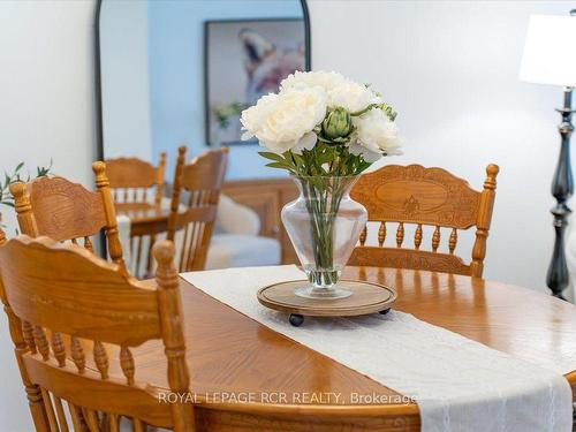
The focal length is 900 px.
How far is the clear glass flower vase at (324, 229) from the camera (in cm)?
196.6
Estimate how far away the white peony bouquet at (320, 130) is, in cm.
184.3
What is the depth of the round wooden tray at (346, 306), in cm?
196.1
